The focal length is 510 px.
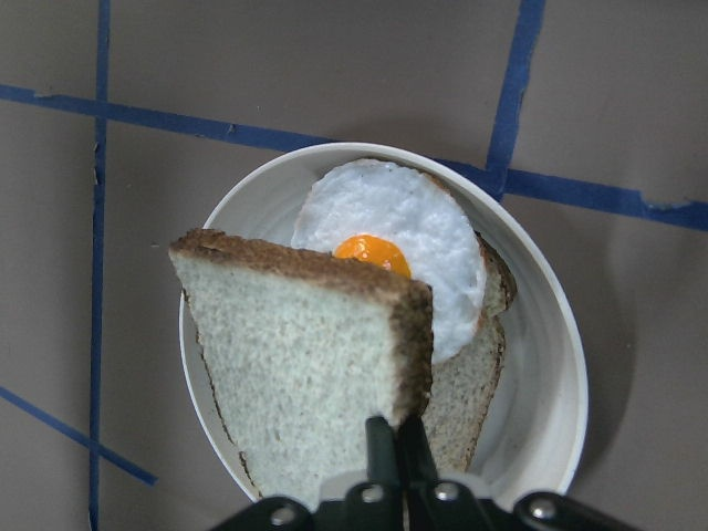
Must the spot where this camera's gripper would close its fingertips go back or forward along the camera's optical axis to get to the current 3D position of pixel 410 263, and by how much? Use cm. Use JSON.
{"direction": "forward", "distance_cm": 4.6}

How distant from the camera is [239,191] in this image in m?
0.240

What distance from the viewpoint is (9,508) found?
0.448 meters

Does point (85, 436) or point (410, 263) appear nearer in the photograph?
point (410, 263)

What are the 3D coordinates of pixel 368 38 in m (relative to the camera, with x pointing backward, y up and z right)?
(-0.228, 0.101, 0.006)

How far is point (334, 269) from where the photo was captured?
167 mm

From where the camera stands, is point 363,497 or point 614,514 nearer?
point 363,497

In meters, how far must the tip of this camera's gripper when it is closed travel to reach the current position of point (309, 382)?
0.037

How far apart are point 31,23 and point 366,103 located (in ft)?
0.808

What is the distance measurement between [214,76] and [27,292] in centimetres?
23.4

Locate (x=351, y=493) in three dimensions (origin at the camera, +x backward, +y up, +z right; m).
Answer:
(-0.113, -0.050, -0.001)

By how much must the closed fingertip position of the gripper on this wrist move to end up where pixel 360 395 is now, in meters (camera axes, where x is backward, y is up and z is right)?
(-0.003, 0.017, -0.011)

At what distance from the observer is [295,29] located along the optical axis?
243 mm

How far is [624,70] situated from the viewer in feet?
0.611

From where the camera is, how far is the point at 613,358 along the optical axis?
0.204m

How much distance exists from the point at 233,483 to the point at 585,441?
20.6cm

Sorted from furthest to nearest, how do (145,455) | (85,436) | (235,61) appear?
(85,436) → (145,455) → (235,61)

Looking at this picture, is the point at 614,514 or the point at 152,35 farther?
the point at 152,35

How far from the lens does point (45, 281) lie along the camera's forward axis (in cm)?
36.6

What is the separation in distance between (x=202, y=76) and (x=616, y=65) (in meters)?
0.198

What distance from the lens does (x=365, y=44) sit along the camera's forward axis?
229 millimetres

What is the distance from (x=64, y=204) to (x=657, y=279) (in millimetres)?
344

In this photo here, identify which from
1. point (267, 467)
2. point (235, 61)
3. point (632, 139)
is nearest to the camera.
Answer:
point (632, 139)

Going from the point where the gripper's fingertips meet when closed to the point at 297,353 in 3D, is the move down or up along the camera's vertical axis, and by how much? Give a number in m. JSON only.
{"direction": "up", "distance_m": 0.028}

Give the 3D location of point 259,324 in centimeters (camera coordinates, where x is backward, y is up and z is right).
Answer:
(-18.2, -2.1, -3.4)

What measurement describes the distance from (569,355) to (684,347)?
0.145 ft

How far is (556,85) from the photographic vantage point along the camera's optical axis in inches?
7.76
